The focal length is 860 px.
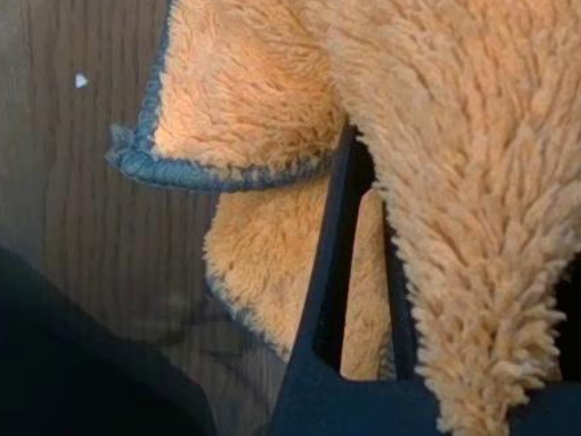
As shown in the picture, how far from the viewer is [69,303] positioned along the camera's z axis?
0.574 meters

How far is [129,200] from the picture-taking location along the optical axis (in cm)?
52.7

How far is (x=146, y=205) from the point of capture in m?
0.528

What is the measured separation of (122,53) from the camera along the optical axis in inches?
18.86

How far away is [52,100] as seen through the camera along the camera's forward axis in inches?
19.71

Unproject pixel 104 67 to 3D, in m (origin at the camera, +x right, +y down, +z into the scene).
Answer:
(-0.104, -0.086, 0.485)

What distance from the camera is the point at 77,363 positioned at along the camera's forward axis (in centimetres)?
52.6

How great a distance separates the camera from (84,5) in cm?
46.9

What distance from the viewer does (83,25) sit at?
47.4cm

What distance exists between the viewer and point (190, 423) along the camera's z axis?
1.854ft
